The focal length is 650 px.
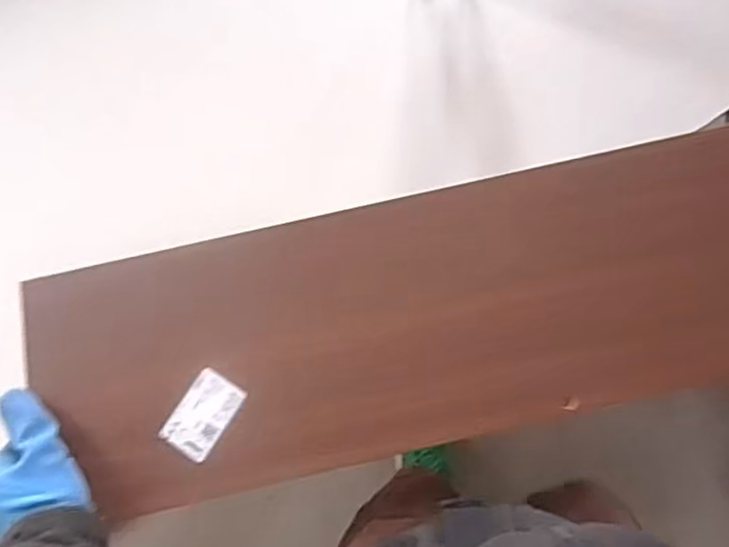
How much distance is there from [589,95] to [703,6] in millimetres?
192

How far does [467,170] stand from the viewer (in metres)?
0.672

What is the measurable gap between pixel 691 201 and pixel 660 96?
19.4 centimetres

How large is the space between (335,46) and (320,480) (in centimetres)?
124.1

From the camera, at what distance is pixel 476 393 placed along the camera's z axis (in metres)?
0.682

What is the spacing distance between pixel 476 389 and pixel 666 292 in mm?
217

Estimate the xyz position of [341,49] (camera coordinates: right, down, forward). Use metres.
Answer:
(-0.025, -0.255, 0.713)

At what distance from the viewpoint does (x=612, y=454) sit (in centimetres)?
158.4

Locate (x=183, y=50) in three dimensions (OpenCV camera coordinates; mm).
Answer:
(-201, -253, 724)

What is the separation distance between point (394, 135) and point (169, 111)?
25.1 cm

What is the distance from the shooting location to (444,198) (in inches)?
25.44

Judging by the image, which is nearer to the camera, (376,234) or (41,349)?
(41,349)

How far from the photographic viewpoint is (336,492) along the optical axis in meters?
1.689

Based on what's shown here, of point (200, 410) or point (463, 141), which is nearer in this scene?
point (200, 410)

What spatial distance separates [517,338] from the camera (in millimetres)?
655

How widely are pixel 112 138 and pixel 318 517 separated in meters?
1.206

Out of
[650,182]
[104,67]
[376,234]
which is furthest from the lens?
[104,67]

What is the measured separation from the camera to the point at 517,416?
664 mm

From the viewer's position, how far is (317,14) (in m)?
0.723

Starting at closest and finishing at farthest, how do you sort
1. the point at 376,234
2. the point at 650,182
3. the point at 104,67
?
the point at 650,182 < the point at 376,234 < the point at 104,67

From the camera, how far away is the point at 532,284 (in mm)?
639

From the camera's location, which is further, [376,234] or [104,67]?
[104,67]

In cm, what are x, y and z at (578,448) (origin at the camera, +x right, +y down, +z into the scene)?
(54.0, 42.5, 164.8)
